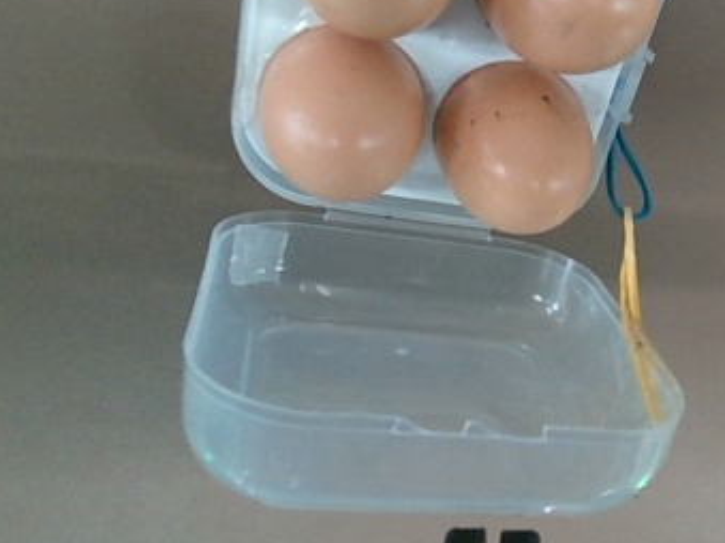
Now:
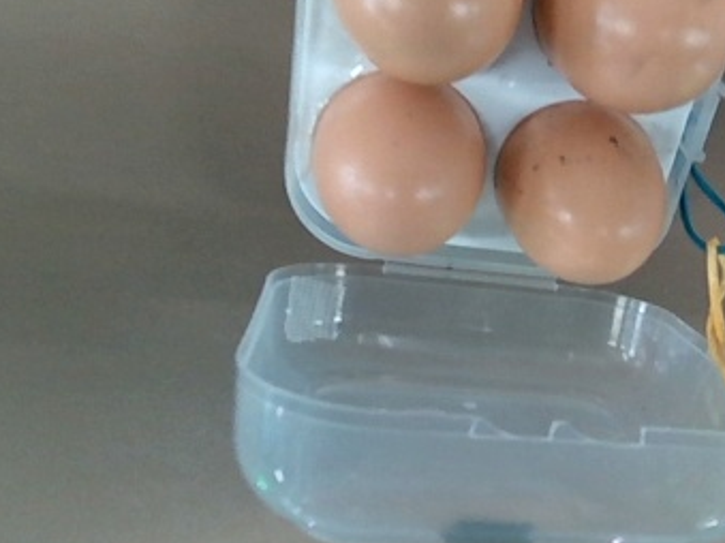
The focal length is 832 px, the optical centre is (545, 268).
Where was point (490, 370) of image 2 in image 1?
[426, 315]
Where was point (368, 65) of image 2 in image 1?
[315, 18]
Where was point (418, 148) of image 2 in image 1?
[361, 100]
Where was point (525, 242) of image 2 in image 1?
[460, 193]
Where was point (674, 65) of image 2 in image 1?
[602, 29]
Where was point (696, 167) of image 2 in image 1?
[621, 129]
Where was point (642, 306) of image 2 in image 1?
[568, 262]
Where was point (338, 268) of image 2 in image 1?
[282, 215]
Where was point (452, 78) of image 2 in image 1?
[394, 33]
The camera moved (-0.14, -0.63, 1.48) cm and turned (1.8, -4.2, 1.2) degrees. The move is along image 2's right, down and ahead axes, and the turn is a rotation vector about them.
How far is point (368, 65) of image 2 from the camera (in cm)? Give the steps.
Match in image 1: (315, 18)
Lens distortion: small
Without the rotation = (315, 18) rotated by (-1.8, 4.2, -1.2) degrees = (376, 54)
Disparity in y = 54 - 65 = -11 px
Pixels from centre = 54 - 268 = -214 px
Depth = (focal length × move down - pixels from centre × move ahead) / disparity = (832 × (-0.63) - (-214) × 1.48) / (-11) = (-524.16 - (-316.72)) / (-11) = -207.44 / (-11) = 18.9 cm
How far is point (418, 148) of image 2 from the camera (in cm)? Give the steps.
Match in image 1: (361, 100)
Lens distortion: small
Without the rotation = (361, 100) rotated by (-1.8, 4.2, -1.2) degrees = (422, 132)
Disparity in y = 132 - 148 = -16 px
Pixels from centre = 132 - 268 = -136 px
Depth = (focal length × move down - pixels from centre × move ahead) / disparity = (832 × (-0.63) - (-136) × 1.48) / (-16) = (-524.16 - (-201.28)) / (-16) = -322.88 / (-16) = 20.2 cm
